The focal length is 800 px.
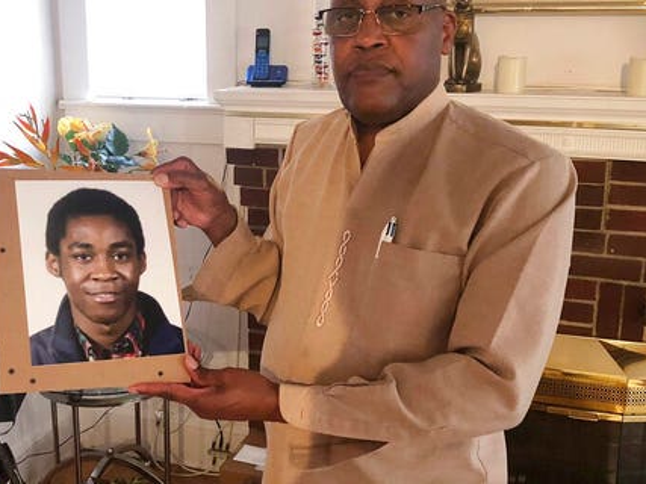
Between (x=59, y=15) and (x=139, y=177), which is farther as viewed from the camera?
(x=59, y=15)

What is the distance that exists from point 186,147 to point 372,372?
161 centimetres

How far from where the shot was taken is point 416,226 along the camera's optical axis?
3.35ft

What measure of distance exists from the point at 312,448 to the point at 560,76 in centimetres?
142

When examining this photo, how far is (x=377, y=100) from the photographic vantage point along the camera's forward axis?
3.47 feet

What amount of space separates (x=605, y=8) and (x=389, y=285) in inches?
54.1

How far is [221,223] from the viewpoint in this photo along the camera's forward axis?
1227 millimetres

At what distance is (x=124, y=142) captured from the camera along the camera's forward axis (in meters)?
2.35

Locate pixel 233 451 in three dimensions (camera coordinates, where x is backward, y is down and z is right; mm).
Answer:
(-2600, 689, -294)

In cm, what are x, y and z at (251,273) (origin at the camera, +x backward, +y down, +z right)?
(-122, 5, -11)

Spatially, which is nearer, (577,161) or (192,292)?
(192,292)

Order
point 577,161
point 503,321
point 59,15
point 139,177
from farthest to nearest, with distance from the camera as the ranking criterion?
point 59,15
point 577,161
point 139,177
point 503,321

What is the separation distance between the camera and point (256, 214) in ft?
7.88

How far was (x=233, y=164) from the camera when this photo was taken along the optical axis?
7.82ft

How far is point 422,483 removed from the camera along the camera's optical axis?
1078 mm

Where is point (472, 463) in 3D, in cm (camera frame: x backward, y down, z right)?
(-109, 30, 20)

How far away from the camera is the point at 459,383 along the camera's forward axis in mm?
943

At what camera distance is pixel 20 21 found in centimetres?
234

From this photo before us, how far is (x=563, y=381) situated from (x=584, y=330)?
0.19 m

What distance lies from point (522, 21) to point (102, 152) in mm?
1207

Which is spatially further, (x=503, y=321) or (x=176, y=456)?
(x=176, y=456)

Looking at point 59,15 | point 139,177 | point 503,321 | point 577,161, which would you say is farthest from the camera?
point 59,15

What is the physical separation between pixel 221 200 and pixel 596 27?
1322 mm
